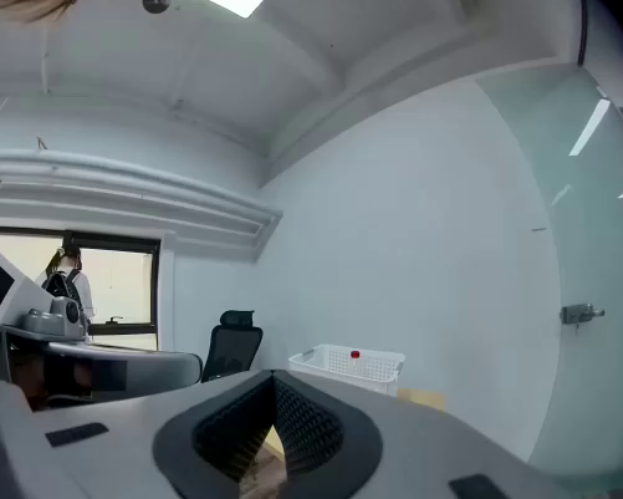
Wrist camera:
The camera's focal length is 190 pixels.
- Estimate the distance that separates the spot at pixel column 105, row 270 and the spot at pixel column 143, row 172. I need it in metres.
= 1.00
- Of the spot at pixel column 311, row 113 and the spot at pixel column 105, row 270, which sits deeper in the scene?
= spot at pixel column 311, row 113
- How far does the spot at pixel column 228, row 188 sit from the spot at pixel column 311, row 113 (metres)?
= 1.35
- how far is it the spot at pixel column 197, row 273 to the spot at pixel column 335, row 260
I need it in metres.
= 1.28
